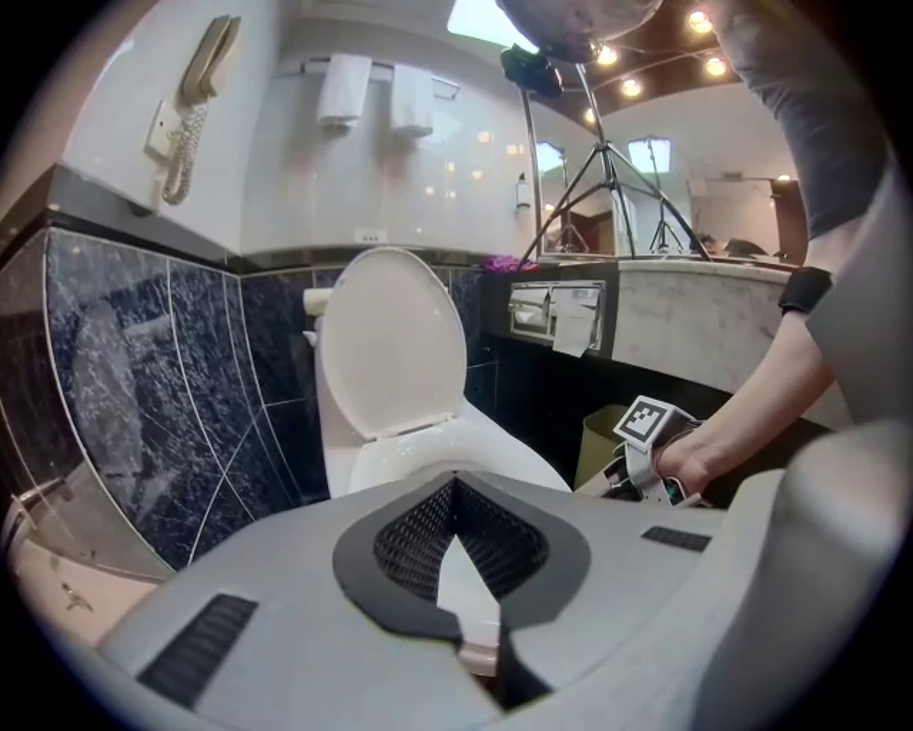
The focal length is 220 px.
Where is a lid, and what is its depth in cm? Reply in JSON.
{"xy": [391, 354], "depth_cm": 50.2}
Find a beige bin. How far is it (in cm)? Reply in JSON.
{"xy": [597, 443], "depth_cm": 58.0}
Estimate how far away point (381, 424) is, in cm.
48.3
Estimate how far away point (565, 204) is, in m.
0.53
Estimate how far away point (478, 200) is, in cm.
73.8
